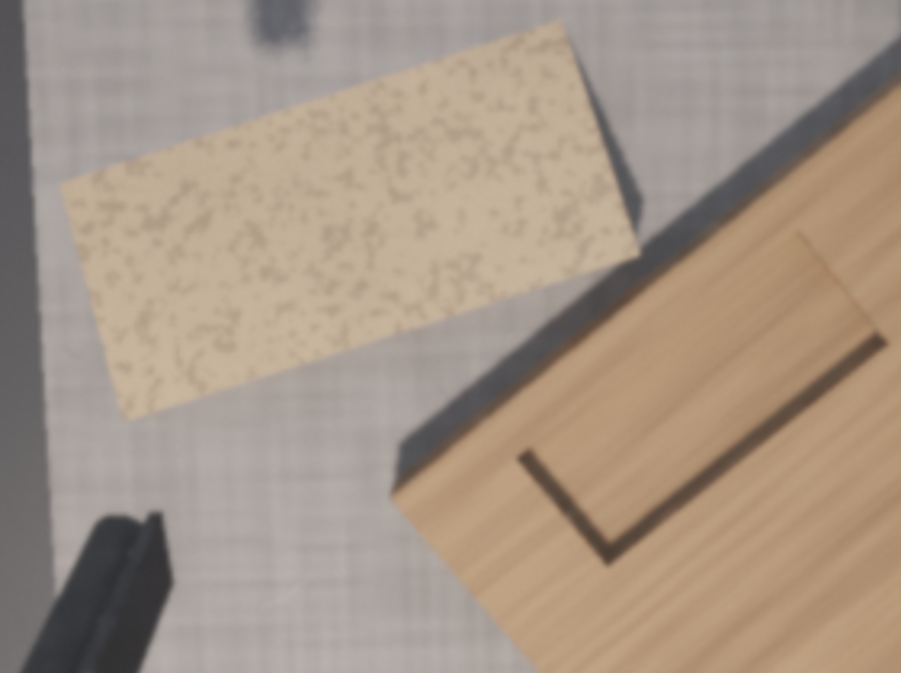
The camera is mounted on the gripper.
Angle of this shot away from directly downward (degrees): 11°
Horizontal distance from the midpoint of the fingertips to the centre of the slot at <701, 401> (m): 0.036 metres
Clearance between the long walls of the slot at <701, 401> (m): 0.032 metres
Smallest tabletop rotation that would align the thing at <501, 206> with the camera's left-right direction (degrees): 18°
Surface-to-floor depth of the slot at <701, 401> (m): 0.006 metres
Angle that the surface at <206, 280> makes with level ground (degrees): 14°
